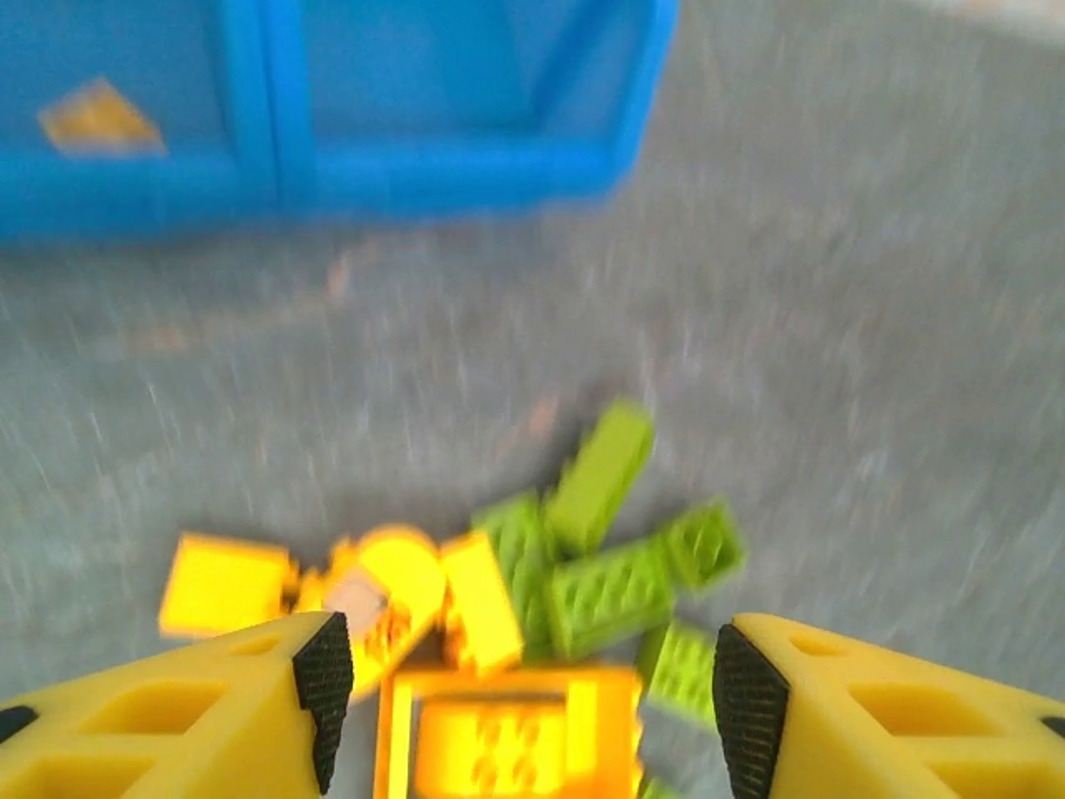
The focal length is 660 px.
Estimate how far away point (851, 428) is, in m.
0.379
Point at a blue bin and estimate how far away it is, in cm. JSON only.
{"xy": [293, 107], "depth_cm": 22.0}
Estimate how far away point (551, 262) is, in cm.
33.4
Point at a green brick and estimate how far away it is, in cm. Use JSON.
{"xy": [674, 661], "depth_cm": 28.5}
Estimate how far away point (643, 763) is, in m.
0.289
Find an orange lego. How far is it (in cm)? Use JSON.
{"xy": [483, 633], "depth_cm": 24.7}
